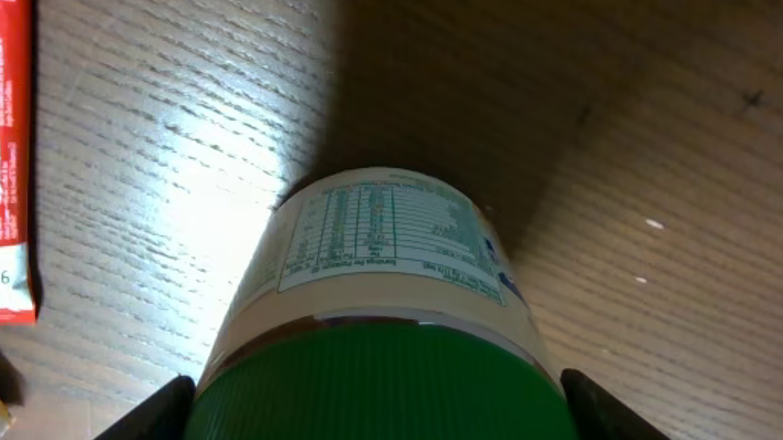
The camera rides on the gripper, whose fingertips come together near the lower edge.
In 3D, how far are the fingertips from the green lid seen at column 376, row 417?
Around 4.0 cm.

